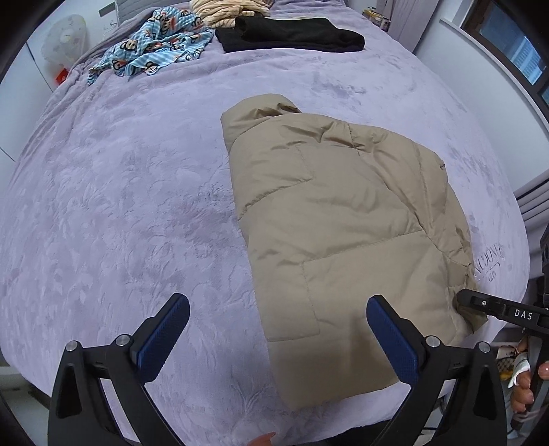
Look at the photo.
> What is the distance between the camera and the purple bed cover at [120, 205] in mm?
279mm
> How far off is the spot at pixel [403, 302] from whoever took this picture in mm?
147mm
